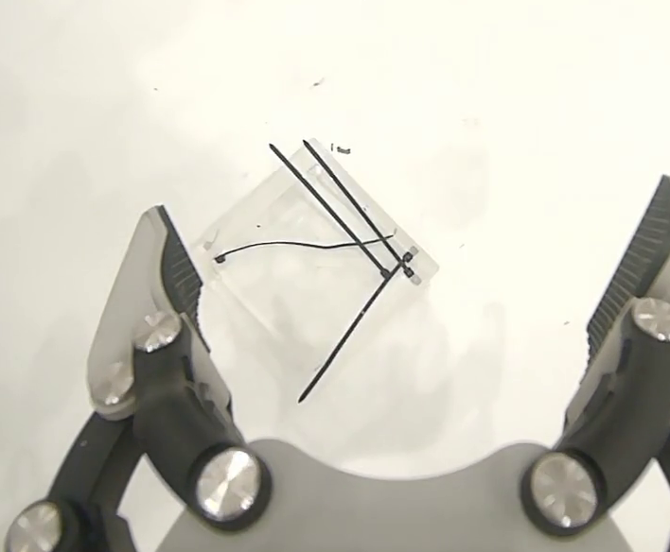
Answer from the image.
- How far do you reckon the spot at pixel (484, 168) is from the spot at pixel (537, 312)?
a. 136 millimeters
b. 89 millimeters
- b
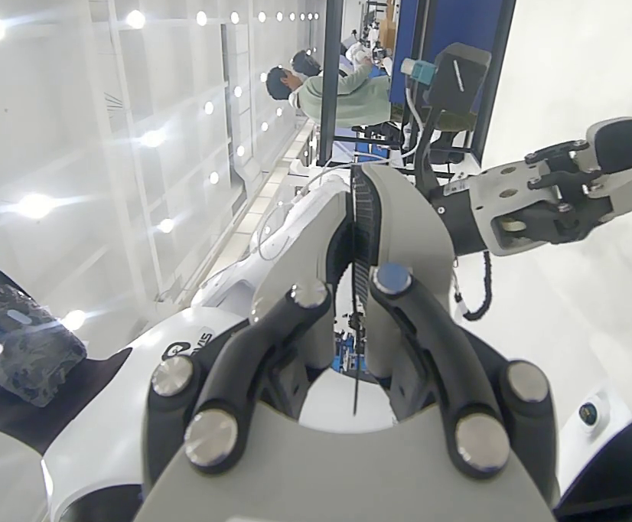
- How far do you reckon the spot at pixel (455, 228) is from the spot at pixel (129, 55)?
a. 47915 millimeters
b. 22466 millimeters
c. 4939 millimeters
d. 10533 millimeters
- c
